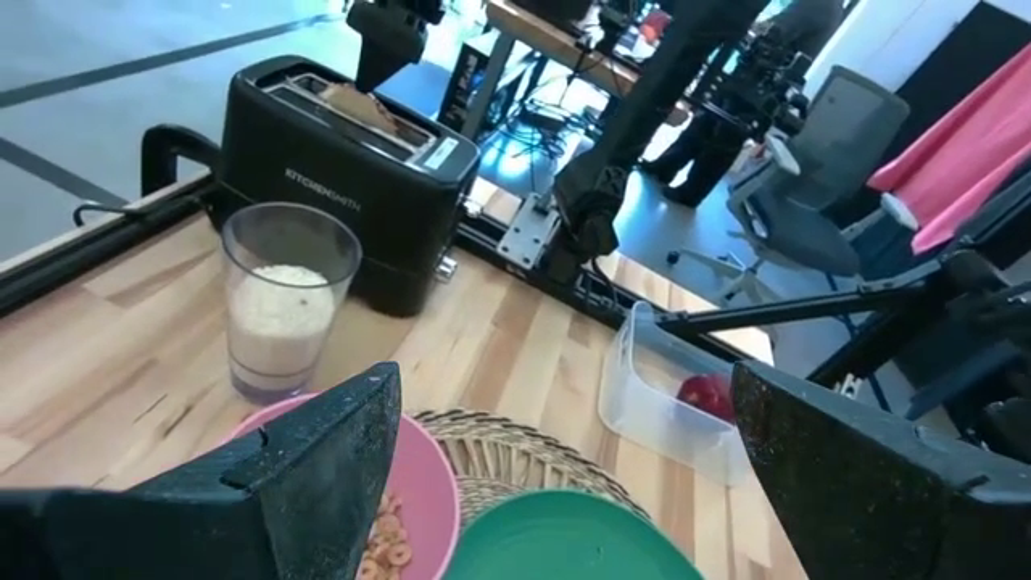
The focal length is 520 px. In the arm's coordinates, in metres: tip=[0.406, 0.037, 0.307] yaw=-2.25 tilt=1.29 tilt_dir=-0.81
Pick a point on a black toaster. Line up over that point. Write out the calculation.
Black toaster: at (348, 169)
Spot straight below the gripper: below the image
Gap right in the image ≈ -0.102 m
Gap up in the image ≈ 0.342 m
Image right, in the arm's axes = (cos(yaw), sin(yaw)) = (cos(-2.25), sin(-2.25)) = (-0.628, -0.778)
Image up, in the arm's axes = (-sin(yaw), cos(yaw)) = (0.778, -0.628)
Move = gap right × image right + gap up × image up = -0.102 × (-0.628, -0.778) + 0.342 × (0.778, -0.628) = (0.330, -0.135) m
Goal = tip + move = (0.406, 0.037) + (0.330, -0.135) = (0.736, -0.098) m
Length of the move = √(0.330² + (-0.135)²) = 0.357 m
Already lined up (within 0.02 m)? 0.357 ≥ 0.02, so no
